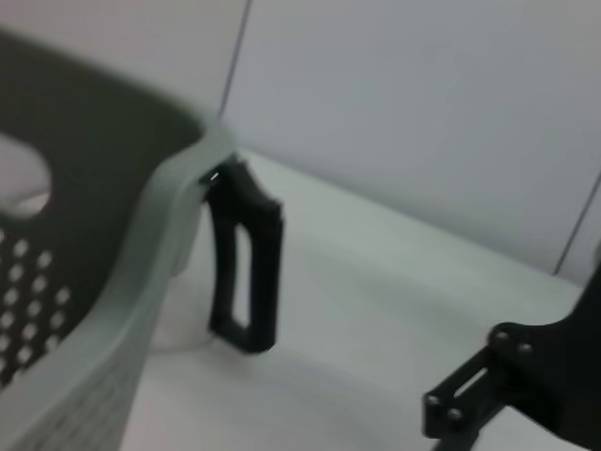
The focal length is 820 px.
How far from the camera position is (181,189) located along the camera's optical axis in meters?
0.201

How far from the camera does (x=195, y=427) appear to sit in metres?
0.426

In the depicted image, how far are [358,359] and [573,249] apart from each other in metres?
0.376

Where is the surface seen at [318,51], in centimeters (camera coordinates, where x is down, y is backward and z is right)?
(-17.5, -83.8, 1.8)

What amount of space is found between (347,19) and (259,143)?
16.1 centimetres

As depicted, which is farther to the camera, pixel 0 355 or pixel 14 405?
pixel 0 355

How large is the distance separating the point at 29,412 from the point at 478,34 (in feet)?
2.292

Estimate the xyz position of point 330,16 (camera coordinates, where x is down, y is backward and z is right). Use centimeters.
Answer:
(-20.6, -82.4, 3.0)

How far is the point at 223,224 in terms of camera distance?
18.14 inches

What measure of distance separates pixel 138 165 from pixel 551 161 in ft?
1.997

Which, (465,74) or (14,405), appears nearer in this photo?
(14,405)

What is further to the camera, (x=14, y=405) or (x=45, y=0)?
(x=45, y=0)

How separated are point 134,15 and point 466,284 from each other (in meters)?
0.391

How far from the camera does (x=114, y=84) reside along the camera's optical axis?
0.272 metres

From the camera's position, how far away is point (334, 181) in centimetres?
87.5

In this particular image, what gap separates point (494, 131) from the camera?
810 mm

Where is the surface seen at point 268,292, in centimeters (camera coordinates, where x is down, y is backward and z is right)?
(3.7, -45.6, -1.8)

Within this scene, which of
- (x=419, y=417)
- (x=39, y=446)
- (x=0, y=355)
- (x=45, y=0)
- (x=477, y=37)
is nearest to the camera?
(x=39, y=446)

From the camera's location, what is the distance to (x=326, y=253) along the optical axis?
69.1 centimetres

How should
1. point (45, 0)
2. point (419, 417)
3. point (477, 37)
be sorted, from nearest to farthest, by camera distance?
point (419, 417), point (45, 0), point (477, 37)

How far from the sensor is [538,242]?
83.1 cm

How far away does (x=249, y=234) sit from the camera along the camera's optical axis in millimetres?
449

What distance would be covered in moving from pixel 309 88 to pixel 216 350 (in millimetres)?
418
